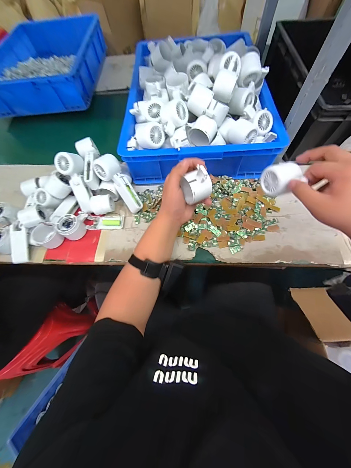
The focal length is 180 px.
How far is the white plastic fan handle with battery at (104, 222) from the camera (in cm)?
49.7
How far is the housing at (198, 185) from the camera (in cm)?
34.3
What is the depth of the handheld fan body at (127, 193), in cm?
48.8
